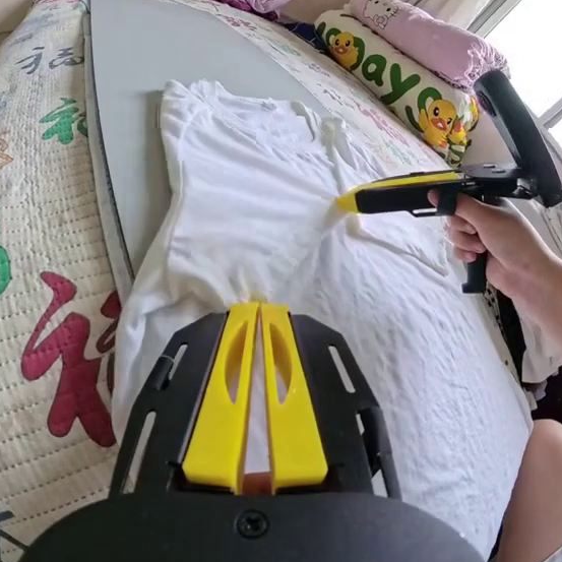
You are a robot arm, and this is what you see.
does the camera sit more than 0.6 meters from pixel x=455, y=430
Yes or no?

No

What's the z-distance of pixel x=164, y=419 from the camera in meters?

Close to 0.068 meters.

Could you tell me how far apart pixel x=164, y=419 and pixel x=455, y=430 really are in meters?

Approximately 0.385 meters.

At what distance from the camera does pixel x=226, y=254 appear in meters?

Approximately 0.265 meters.

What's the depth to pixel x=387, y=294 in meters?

About 0.372 meters.

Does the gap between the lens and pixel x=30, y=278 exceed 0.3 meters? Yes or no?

No

